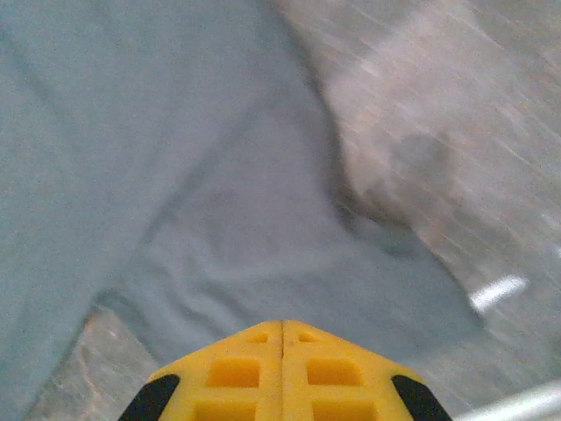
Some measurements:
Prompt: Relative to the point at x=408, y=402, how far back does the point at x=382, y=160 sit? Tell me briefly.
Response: 0.122 meters behind.

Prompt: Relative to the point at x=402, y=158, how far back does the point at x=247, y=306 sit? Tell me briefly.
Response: 0.044 meters behind.

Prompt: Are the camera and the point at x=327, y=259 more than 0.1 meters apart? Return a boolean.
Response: true

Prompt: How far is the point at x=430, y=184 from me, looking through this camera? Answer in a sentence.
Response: Its depth is about 0.172 meters.

